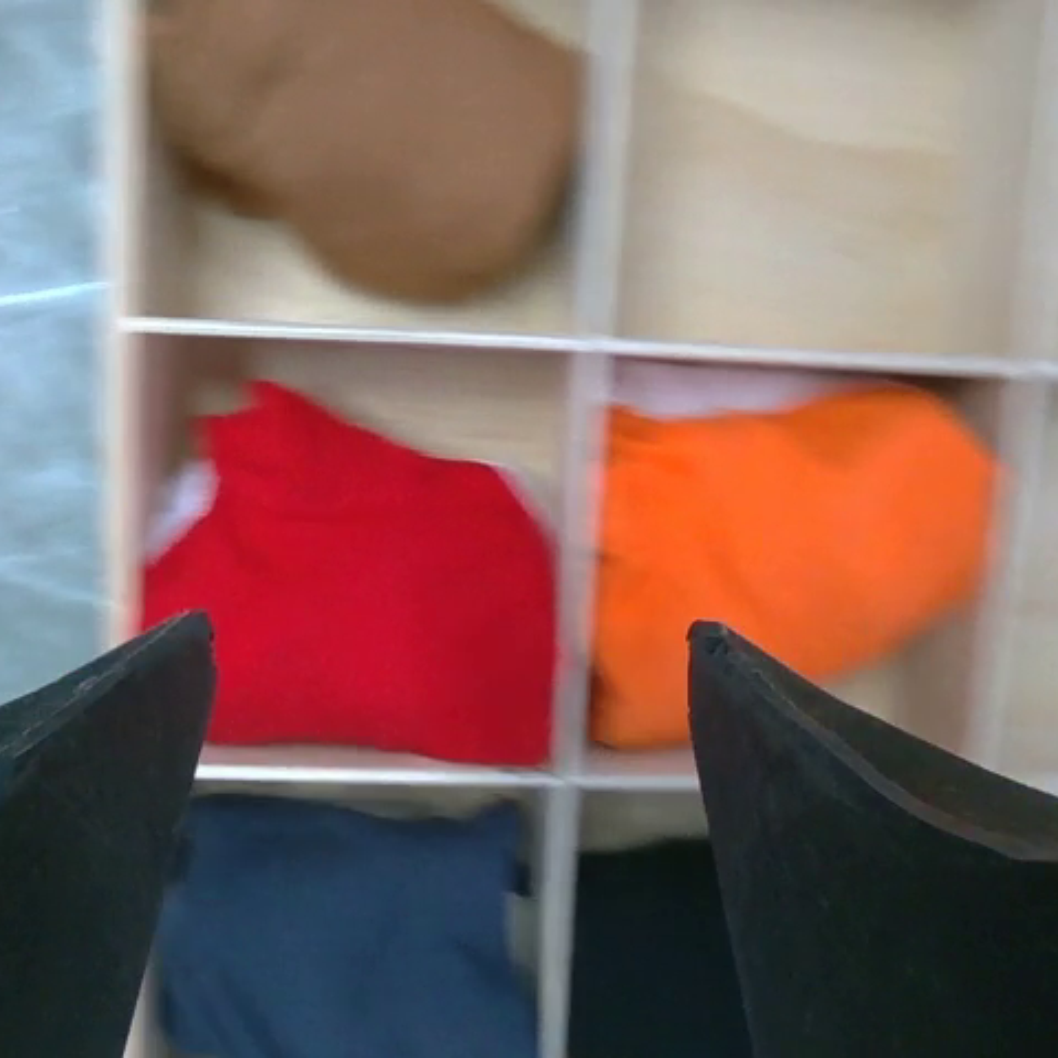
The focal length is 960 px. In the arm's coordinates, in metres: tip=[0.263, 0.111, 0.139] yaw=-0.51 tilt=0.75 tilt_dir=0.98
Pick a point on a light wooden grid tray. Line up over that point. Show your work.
Light wooden grid tray: at (1037, 203)
Where the gripper would land: (435, 555)
Error right in the picture: about 0.175 m
Error up in the picture: about 0.093 m
Picture right, in the arm's axes = (cos(yaw), sin(yaw)) = (cos(-0.51), sin(-0.51)) = (0.873, -0.488)
Picture up, in the arm's axes = (-sin(yaw), cos(yaw)) = (0.488, 0.873)
Move = error right * picture right + error up * picture up = 0.175 * (0.873, -0.488) + 0.093 * (0.488, 0.873) = (0.198, -0.004) m
Goal = tip + move = (0.263, 0.111) + (0.198, -0.004) = (0.461, 0.107) m
Length of the move = sqrt(0.198^2 + (-0.004)^2) = 0.198 m
Lined up already (within 0.02 m)? 0.198 >= 0.02, so no
